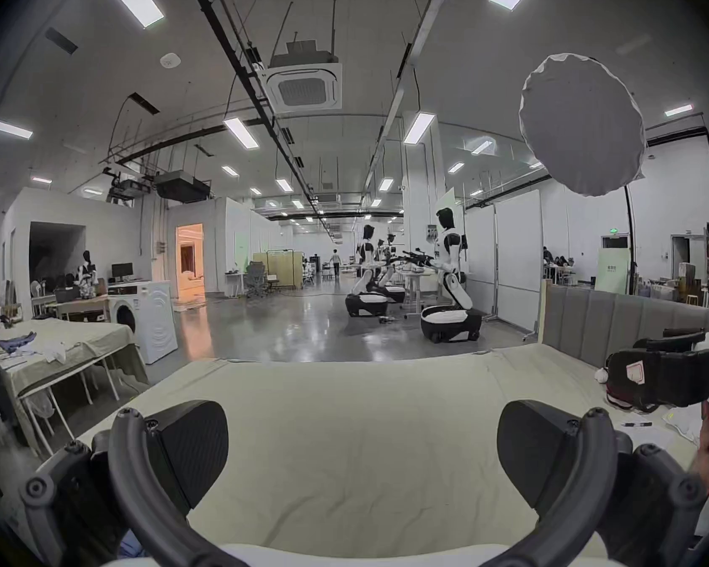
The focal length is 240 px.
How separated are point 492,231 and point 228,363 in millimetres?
3725

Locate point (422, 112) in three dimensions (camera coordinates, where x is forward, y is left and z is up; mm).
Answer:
(3231, -1096, 2861)

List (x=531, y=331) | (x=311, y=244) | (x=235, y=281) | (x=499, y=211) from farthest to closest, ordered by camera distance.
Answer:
(x=311, y=244) → (x=235, y=281) → (x=499, y=211) → (x=531, y=331)

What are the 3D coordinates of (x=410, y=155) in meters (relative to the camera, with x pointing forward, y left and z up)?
(5.793, -1.498, 3.499)

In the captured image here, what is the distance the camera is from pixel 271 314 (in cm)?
452.1

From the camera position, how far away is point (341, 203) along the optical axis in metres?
8.54

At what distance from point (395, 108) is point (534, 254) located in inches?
157.35

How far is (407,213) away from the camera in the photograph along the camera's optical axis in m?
5.98

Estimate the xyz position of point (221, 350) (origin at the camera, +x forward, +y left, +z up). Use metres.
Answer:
(2.560, 1.620, -0.811)

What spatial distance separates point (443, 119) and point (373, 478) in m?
7.81

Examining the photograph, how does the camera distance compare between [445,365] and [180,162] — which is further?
[180,162]

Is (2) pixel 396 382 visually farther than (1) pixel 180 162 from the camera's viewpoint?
No

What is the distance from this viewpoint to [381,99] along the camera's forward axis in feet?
15.78

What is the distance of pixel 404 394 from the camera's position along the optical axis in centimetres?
81.4

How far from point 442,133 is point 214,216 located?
24.399 feet

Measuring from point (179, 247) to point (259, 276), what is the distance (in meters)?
3.02

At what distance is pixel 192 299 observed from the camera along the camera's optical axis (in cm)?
610.5

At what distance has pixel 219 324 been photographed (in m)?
3.79

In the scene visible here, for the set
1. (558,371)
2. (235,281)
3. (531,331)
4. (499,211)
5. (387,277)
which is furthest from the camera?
(235,281)

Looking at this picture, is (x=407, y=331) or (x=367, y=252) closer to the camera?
(x=407, y=331)

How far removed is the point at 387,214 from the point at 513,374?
25.137 feet

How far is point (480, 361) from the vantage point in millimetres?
1028

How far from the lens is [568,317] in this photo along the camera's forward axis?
2.954 ft
